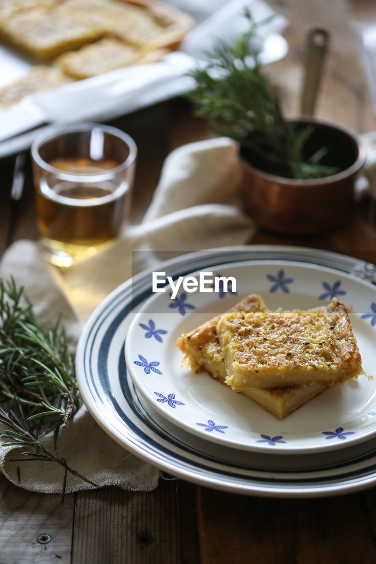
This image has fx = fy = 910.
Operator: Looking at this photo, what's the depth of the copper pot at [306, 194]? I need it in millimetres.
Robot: ~646 millimetres
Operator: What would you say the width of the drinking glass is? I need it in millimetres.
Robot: ~71 millimetres
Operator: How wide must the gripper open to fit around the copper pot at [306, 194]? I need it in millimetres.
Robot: ~93 millimetres
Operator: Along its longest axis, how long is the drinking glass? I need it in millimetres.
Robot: ~106 millimetres
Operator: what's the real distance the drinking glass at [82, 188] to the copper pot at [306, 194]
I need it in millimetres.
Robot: ~162 millimetres
